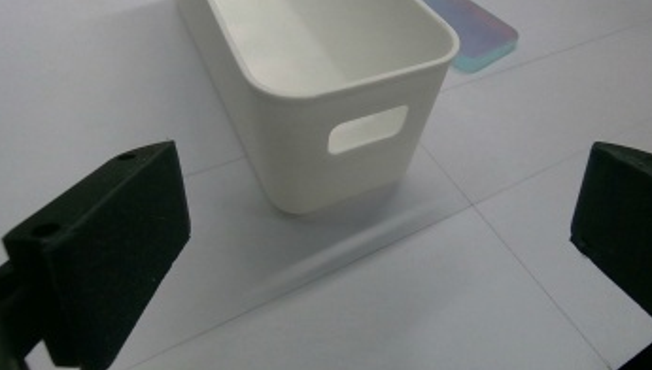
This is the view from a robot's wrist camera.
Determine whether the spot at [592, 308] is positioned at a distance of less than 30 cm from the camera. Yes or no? yes
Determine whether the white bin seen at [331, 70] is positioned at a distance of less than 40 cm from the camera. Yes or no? yes
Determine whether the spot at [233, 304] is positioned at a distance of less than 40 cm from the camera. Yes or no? yes
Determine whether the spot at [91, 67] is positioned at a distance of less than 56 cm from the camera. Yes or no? yes
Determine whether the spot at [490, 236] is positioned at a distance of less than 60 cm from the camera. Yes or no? yes
